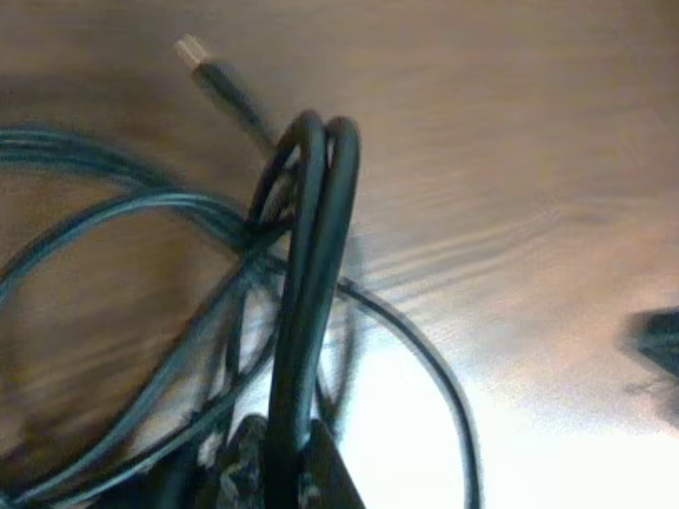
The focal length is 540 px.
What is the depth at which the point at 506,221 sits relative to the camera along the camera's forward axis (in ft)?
1.194

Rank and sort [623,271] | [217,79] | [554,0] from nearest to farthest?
1. [217,79]
2. [554,0]
3. [623,271]

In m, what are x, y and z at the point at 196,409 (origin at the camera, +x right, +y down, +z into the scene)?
(-0.059, 0.063, 0.217)

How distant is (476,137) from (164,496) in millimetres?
269

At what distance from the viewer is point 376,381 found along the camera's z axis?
11.32 inches

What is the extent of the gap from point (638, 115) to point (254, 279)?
41.5 centimetres

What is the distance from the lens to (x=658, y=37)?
52.4 centimetres

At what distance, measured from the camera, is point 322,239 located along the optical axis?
0.302ft

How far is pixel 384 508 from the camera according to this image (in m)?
0.289

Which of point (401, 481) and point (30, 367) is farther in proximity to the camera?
point (401, 481)

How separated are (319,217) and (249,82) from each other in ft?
0.562

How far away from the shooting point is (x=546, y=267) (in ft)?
1.287

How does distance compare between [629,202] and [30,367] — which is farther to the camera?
[629,202]

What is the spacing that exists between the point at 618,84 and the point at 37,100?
452mm

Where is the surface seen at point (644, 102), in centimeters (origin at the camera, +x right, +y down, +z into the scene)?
(26.9, -13.5, 50.2)

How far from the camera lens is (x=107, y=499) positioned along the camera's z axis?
7.54 inches

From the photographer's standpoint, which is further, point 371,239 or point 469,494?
point 469,494

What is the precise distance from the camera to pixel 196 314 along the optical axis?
0.219 metres

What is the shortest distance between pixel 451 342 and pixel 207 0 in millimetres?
225

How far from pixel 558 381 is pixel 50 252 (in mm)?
347

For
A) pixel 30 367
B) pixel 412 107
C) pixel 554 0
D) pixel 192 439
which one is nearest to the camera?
pixel 30 367

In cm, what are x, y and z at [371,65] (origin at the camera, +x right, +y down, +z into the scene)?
(1.6, -10.1, 29.3)

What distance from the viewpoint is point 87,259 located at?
197 mm
